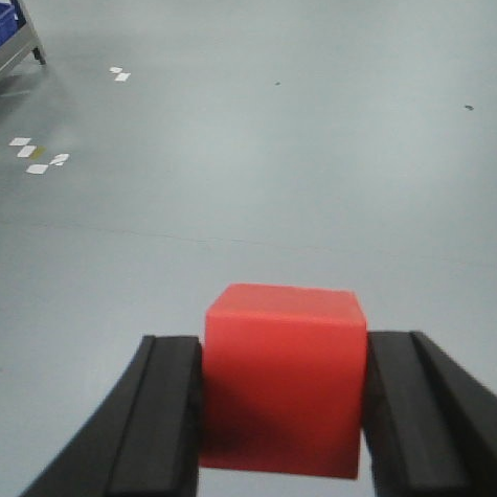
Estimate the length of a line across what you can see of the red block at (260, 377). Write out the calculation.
Real size: about 3.6 cm
Endpoints: (203, 373), (363, 386)
Size in the image = sqrt((363 - 203)^2 + (386 - 373)^2) = 161 px
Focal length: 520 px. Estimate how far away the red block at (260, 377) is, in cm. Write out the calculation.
Depth = focal length * real size / size in the image = 520 * 3.6 / 161 = 11.6 cm
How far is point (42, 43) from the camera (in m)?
2.479
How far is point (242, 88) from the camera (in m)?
2.029
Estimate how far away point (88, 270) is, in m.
1.420
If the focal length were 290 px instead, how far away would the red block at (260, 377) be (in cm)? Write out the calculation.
Depth = focal length * real size / size in the image = 290 * 3.6 / 161 = 6.5 cm
